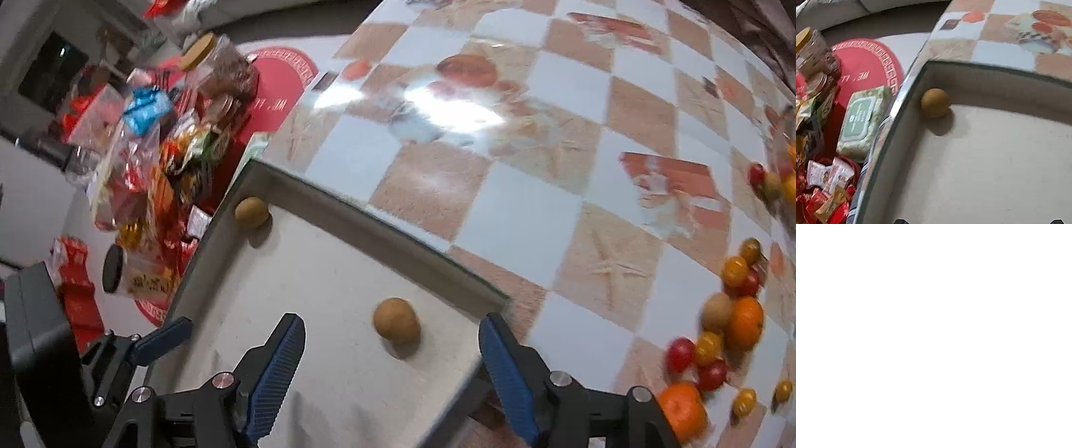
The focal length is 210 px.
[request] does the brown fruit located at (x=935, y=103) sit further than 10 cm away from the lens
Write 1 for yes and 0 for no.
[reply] 1
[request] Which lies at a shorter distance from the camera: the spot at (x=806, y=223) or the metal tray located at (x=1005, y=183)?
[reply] the metal tray located at (x=1005, y=183)
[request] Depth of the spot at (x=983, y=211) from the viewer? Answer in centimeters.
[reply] 13.2 cm
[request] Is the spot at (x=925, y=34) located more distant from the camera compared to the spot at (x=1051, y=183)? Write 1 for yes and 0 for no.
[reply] 1
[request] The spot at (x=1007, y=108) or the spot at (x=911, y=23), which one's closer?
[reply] the spot at (x=1007, y=108)
